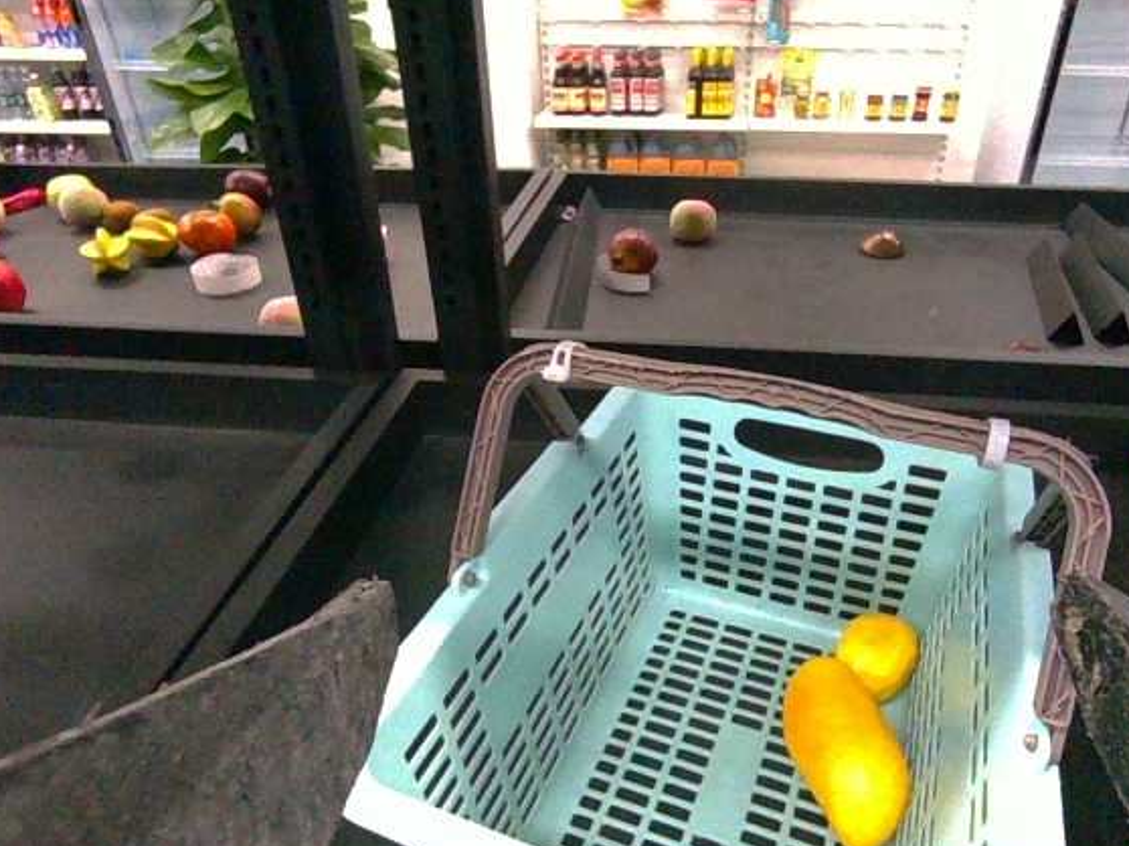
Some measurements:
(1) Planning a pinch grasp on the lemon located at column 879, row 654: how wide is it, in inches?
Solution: 2.2 in
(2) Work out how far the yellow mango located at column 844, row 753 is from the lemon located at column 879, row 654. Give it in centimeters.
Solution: 9.3 cm
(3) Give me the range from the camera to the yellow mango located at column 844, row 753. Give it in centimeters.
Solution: 49.5 cm
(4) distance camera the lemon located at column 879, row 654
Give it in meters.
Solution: 0.567 m
